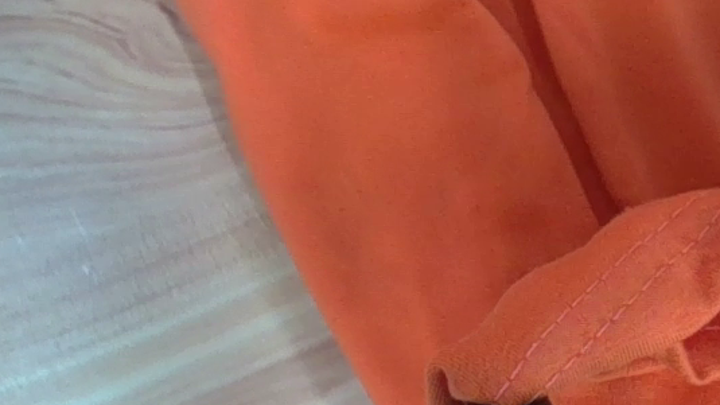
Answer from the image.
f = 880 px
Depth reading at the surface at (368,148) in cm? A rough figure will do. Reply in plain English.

Close to 21 centimeters.

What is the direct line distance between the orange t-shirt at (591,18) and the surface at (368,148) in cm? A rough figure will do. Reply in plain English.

Best guess: 6 centimeters.

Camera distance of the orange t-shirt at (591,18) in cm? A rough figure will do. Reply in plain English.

21 centimeters.

